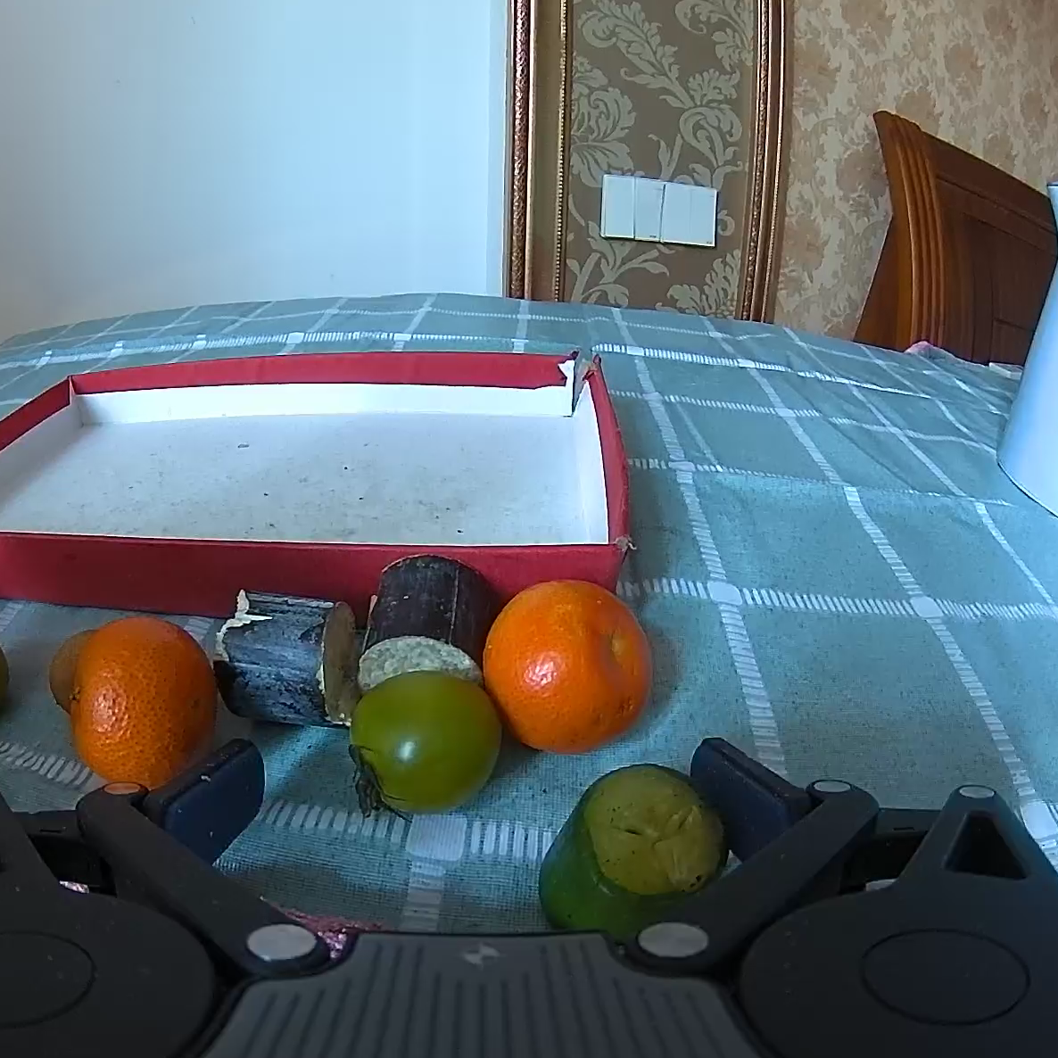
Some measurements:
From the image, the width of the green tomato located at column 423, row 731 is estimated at 1.3 inches.
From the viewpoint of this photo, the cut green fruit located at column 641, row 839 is 4.5 inches away.
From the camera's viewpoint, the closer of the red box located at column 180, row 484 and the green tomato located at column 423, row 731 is the green tomato.
